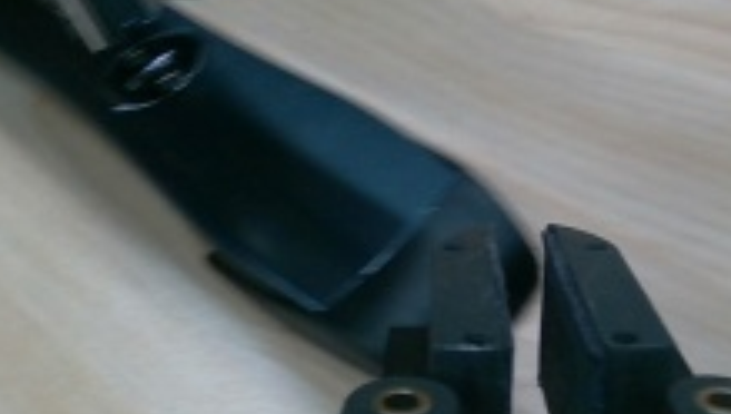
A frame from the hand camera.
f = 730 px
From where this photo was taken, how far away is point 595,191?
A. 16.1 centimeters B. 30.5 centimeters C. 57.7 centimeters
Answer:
A
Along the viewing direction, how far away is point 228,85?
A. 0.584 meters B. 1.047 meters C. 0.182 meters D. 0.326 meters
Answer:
C
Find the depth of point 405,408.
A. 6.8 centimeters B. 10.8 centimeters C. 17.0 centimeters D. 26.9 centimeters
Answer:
A
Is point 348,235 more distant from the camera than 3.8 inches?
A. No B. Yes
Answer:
B
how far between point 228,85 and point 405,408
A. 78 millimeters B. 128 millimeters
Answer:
B
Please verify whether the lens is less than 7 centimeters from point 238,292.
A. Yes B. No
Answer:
B
